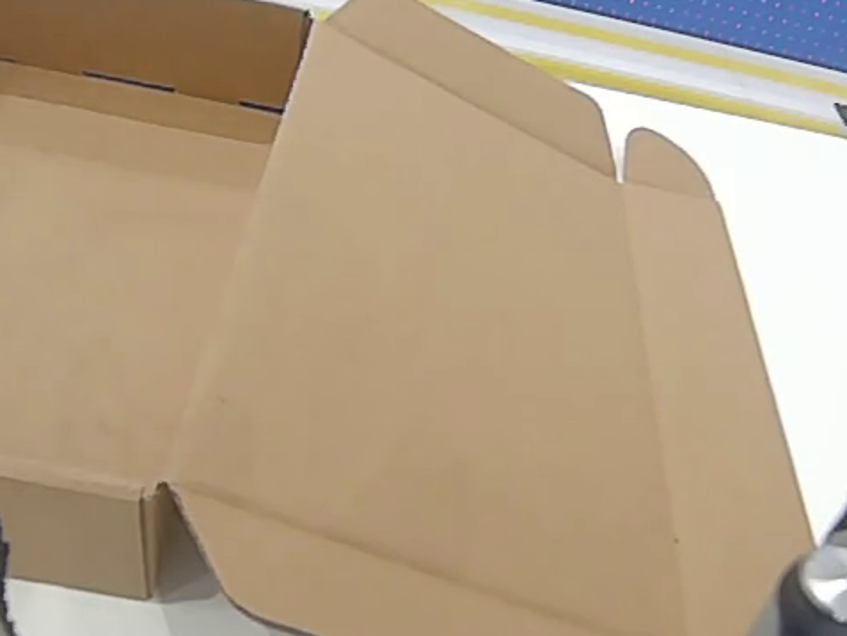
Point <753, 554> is 0 cm above the table.
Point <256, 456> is 6 cm above the table.
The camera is 29 cm above the table.
